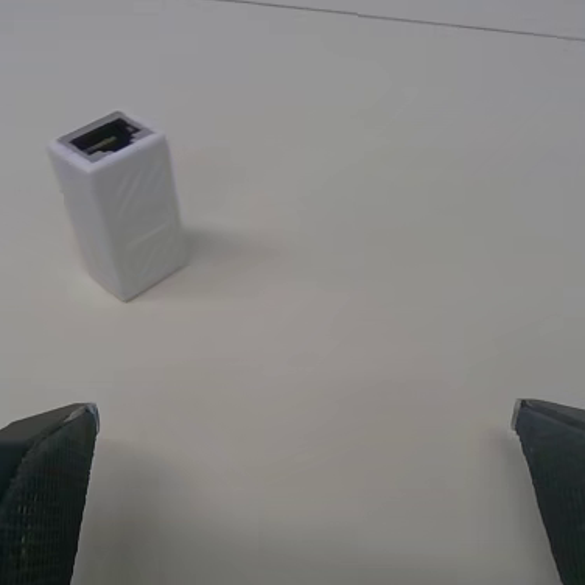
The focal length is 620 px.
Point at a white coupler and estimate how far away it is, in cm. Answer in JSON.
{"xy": [123, 209], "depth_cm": 12.5}
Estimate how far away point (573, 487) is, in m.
0.083
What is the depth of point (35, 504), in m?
0.074
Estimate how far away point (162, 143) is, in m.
0.122
